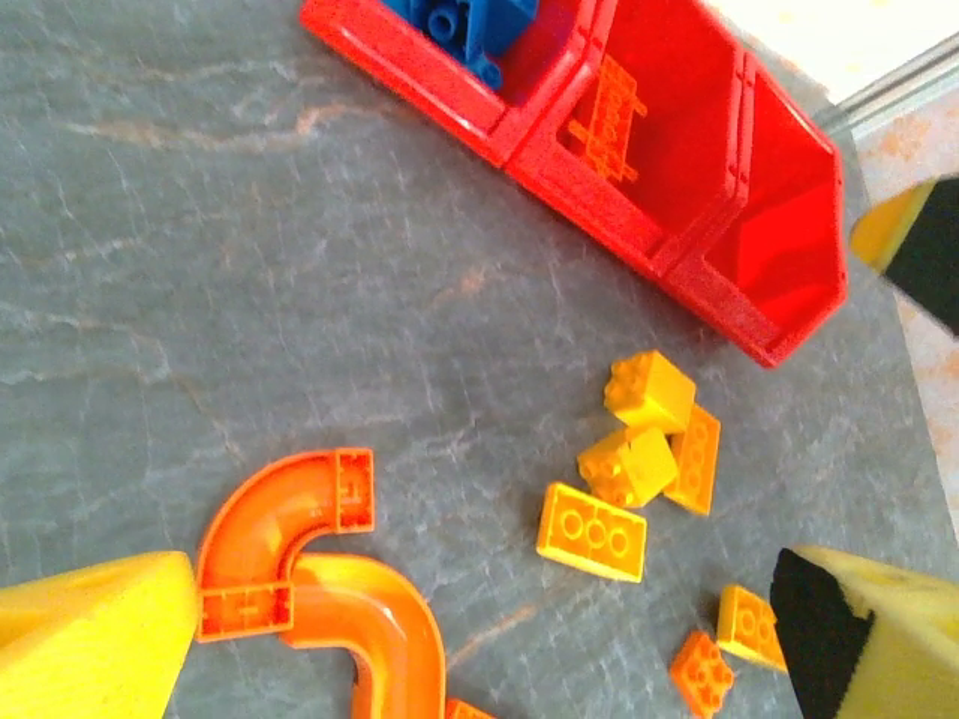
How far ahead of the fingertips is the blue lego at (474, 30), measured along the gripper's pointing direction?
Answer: ~27.5 cm
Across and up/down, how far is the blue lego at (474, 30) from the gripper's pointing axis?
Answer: 0.4 cm to the left, 9.4 cm up
